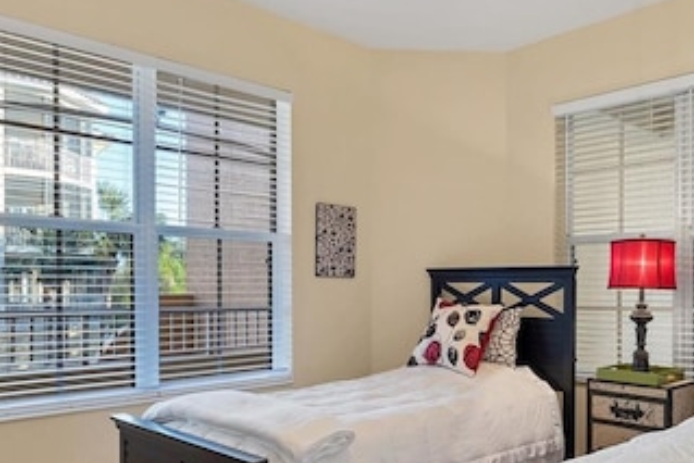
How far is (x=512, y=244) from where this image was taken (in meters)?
4.29

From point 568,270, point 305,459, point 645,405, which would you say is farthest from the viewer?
point 568,270

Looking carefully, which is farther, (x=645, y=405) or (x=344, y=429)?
(x=645, y=405)

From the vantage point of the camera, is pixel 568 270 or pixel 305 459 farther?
pixel 568 270

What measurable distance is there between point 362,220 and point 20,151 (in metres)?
1.95

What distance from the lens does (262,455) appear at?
2288 millimetres

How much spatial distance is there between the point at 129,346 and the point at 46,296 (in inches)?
18.1

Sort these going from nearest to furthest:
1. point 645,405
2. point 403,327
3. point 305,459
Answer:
point 305,459 → point 645,405 → point 403,327

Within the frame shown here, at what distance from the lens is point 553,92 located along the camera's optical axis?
13.7 feet

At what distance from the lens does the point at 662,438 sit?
205 centimetres

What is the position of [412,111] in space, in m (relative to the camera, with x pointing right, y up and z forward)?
(0.47, 0.80, 4.56)

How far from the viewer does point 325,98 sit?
14.3ft

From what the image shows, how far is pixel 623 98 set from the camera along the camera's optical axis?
3761 mm

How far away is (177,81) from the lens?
382 centimetres

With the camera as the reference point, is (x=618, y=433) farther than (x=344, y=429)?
Yes

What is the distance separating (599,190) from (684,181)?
1.77 feet

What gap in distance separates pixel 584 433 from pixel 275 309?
6.53ft

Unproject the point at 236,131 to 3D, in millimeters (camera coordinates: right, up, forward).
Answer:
(-608, 558, 4026)

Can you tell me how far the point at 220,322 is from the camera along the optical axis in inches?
153

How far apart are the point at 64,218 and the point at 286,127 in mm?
1373

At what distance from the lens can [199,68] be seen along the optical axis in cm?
384

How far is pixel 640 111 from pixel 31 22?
313cm

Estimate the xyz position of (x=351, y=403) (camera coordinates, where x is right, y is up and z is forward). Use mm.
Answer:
(27, -757, 2859)
